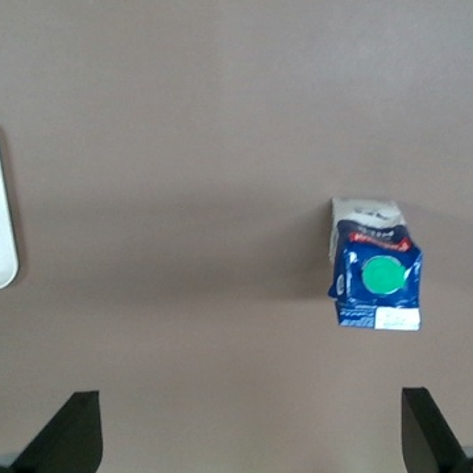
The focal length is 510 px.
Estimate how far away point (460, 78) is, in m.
0.59
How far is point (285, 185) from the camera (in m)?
0.62
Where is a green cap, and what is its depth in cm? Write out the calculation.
Position in the image: (382, 274)
Edges: (362, 275), (405, 275)
Span in pixels = 405 − 362 = 43 px
True span ≈ 3.5 cm
Depth = focal length × true span / span in pixels = 510 × 3.5 / 43 = 41.5 cm
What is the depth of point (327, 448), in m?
0.68
